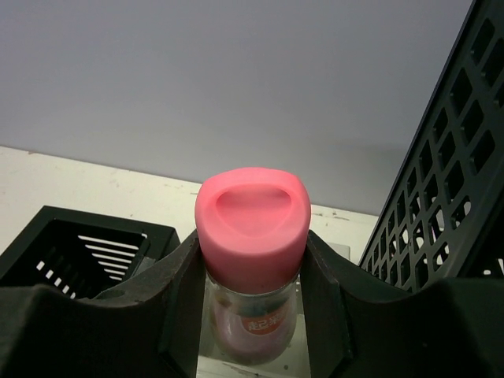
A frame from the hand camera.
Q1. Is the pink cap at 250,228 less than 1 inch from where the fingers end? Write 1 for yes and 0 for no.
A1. 0

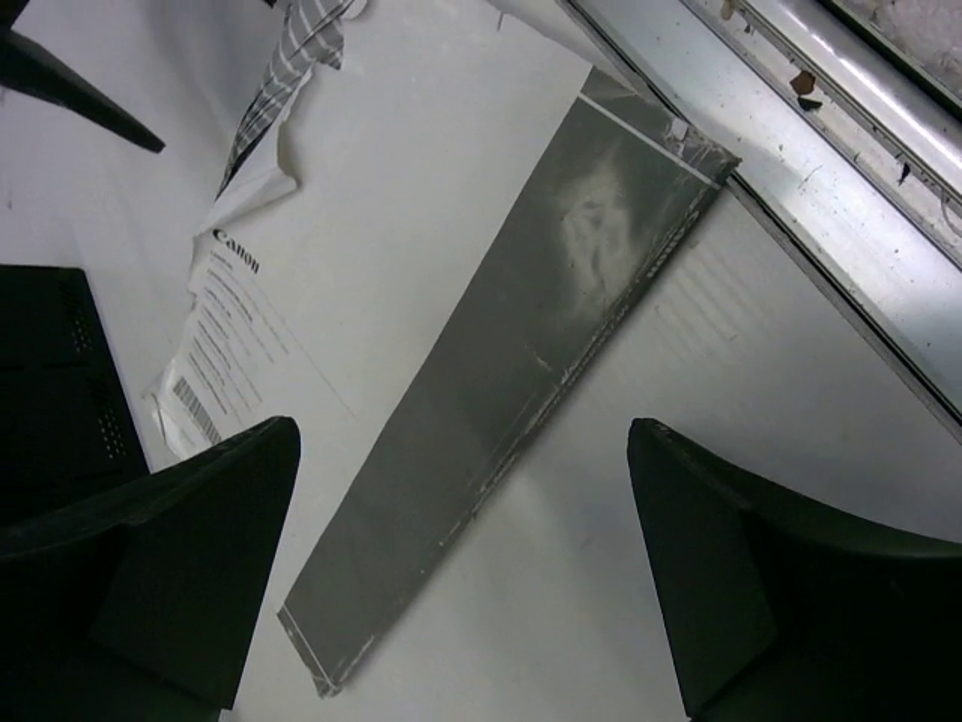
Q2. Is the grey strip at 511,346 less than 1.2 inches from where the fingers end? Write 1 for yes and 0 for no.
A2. 0

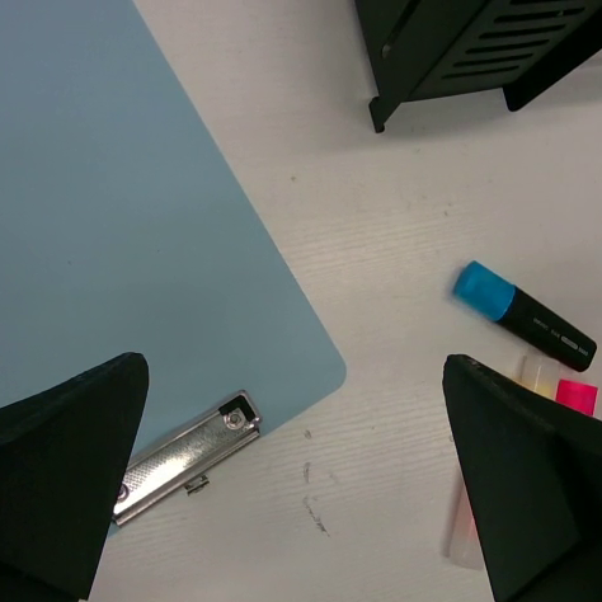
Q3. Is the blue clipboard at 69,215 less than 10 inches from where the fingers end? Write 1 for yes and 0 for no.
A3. 1

